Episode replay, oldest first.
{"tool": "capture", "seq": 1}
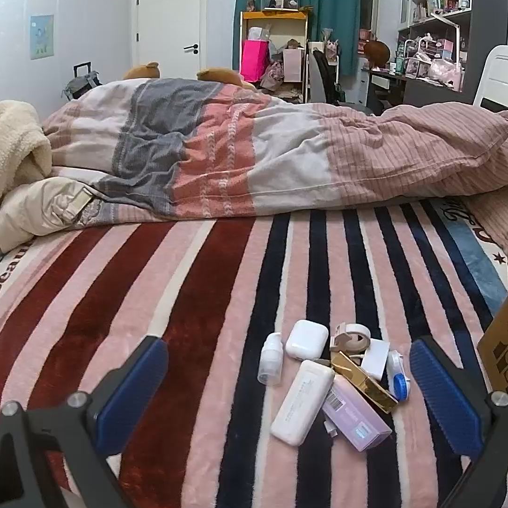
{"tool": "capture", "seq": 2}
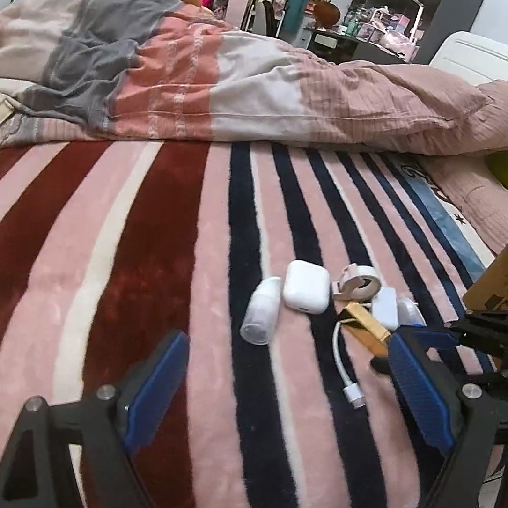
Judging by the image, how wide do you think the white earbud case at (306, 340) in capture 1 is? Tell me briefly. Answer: About 0.045 m across.
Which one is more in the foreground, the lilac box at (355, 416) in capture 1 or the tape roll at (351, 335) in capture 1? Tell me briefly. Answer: The lilac box is the nearer one.
